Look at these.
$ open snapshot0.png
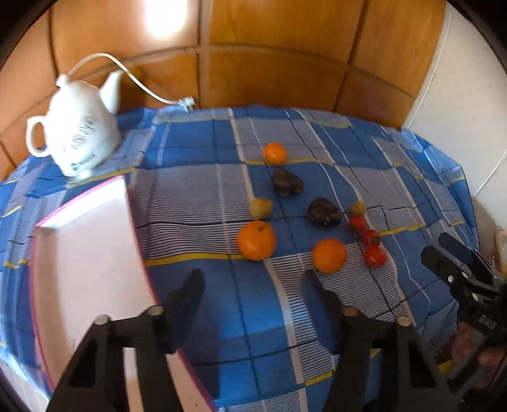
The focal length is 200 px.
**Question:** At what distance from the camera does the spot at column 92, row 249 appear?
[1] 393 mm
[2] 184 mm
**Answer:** 2

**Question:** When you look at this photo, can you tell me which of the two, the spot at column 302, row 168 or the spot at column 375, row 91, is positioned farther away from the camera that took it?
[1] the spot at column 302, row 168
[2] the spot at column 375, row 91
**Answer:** 2

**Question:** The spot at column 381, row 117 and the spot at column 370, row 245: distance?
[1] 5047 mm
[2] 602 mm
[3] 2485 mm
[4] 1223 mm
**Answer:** 2

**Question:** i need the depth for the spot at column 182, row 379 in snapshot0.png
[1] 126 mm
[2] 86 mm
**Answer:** 1

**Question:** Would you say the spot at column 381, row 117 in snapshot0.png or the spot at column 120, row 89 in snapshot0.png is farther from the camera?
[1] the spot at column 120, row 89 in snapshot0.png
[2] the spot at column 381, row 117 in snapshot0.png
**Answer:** 2

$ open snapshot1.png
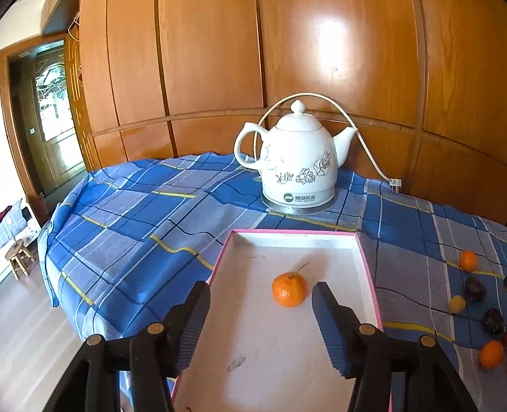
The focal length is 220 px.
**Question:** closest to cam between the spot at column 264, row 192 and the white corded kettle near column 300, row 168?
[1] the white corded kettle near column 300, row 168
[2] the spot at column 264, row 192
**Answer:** 1

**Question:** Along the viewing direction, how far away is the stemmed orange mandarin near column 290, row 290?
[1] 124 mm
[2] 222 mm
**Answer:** 2

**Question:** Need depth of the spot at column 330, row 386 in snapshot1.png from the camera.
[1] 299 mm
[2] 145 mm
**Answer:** 2

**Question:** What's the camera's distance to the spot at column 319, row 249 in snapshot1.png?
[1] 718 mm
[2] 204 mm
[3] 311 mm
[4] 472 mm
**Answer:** 3

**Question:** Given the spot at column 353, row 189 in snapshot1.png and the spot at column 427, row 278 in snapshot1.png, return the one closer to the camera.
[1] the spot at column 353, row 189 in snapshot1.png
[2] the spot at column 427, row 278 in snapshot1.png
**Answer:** 2

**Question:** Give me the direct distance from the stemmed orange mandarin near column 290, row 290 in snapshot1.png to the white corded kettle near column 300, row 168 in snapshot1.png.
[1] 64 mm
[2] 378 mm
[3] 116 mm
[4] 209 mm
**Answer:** 4

